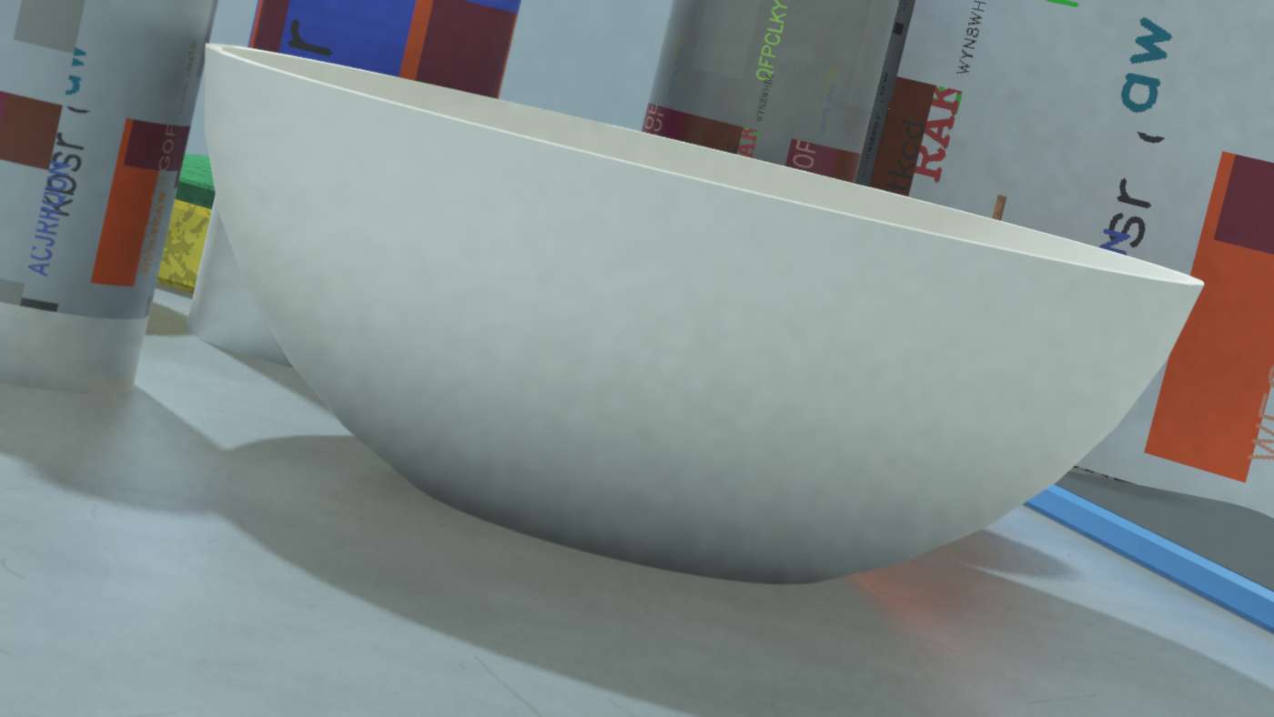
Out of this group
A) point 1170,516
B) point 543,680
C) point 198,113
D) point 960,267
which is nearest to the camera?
point 543,680

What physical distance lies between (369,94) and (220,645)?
23.8 centimetres

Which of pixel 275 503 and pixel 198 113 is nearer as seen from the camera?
pixel 275 503

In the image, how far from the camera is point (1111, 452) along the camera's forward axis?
80.0 centimetres

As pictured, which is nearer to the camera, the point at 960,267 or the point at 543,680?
the point at 543,680

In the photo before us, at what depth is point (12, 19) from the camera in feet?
1.673

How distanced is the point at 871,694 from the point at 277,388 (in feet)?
0.677

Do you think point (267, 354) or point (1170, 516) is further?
point (1170, 516)

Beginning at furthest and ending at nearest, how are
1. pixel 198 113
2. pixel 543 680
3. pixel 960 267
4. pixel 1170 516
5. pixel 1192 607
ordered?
1. pixel 198 113
2. pixel 1170 516
3. pixel 1192 607
4. pixel 960 267
5. pixel 543 680

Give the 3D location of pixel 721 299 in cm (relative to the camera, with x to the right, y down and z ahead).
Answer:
(1.3, -0.9, 43.3)

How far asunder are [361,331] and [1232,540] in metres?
0.273

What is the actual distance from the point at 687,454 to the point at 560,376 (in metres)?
0.025

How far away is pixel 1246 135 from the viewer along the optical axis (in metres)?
0.781

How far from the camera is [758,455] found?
45.1 cm

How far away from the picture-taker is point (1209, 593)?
60.6 cm

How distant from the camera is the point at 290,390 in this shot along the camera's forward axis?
59.4 centimetres

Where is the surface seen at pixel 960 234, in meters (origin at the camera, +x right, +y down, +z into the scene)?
(0.070, -0.027, 0.593)

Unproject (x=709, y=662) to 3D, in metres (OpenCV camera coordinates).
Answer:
(0.011, 0.046, 0.421)

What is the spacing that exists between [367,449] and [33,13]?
0.106 meters

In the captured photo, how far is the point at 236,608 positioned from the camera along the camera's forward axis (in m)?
0.383

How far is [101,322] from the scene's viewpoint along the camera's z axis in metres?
0.527

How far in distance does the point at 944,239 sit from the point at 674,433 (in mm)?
54

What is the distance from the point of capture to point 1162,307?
0.477 meters
